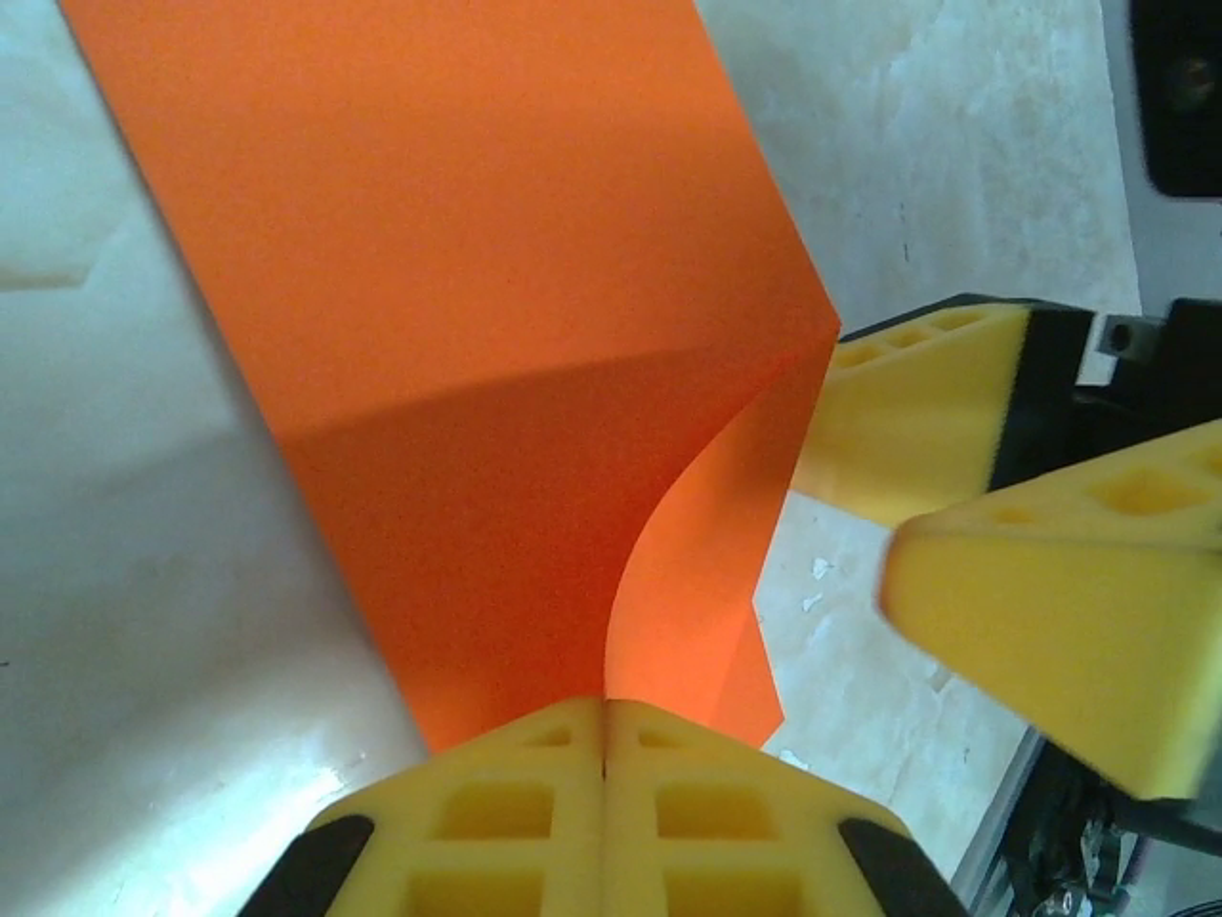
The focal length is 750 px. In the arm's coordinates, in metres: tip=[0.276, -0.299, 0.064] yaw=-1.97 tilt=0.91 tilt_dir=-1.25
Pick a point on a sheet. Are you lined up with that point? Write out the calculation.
Sheet: at (459, 289)
Going straight down, the gripper lands at: (418, 686)
Gap right in the image ≈ 0.001 m
Gap up in the image ≈ 0.065 m
Image right, in the arm's axes = (cos(yaw), sin(yaw)) = (cos(-1.97), sin(-1.97)) = (-0.389, -0.921)
Image up, in the arm's axes = (-sin(yaw), cos(yaw)) = (0.921, -0.389)
Move = gap right × image right + gap up × image up = 0.001 × (-0.389, -0.921) + 0.065 × (0.921, -0.389) = (0.059, -0.026) m
Goal = tip + move = (0.276, -0.299) + (0.059, -0.026) = (0.335, -0.325) m
Length of the move = √(0.059² + (-0.026)²) = 0.064 m
Lined up (within 0.02 m)? 0.064 ≥ 0.02, so no
